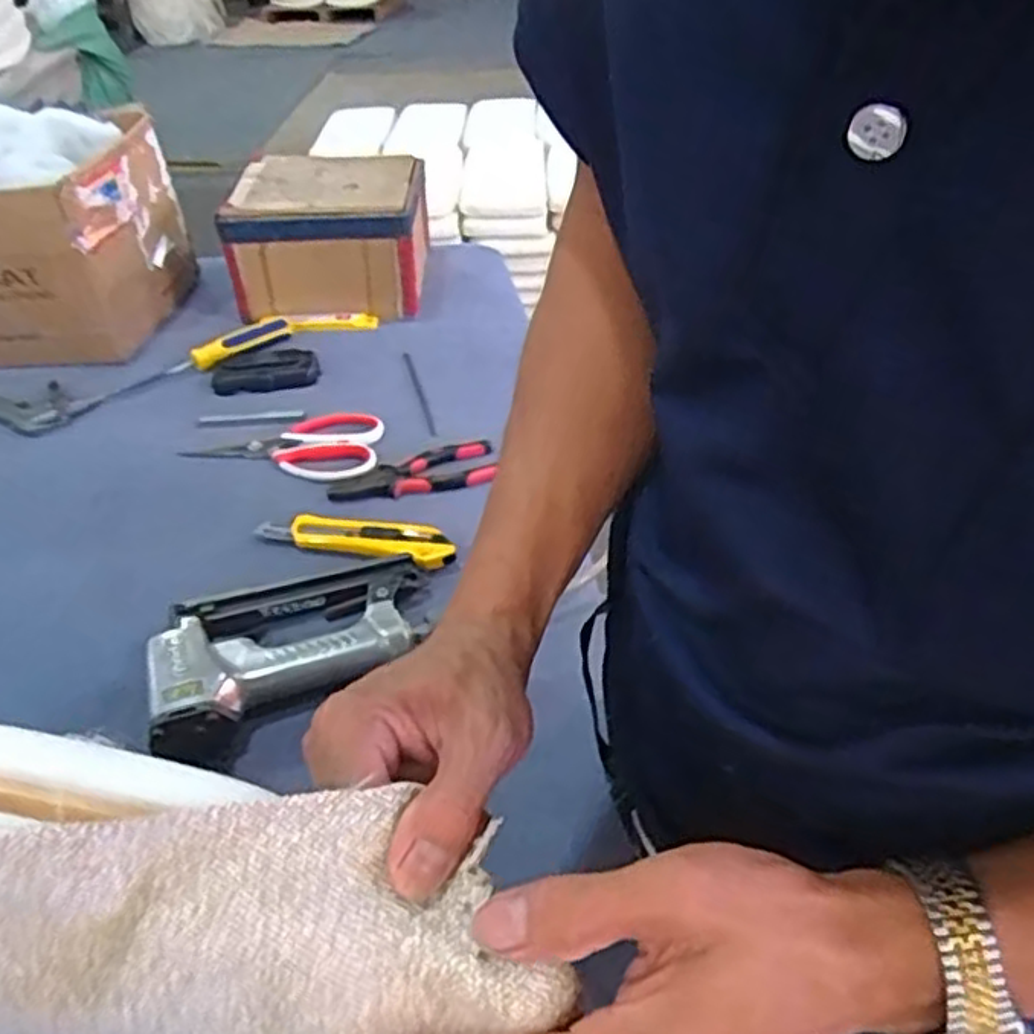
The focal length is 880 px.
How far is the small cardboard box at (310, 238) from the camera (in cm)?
104.6
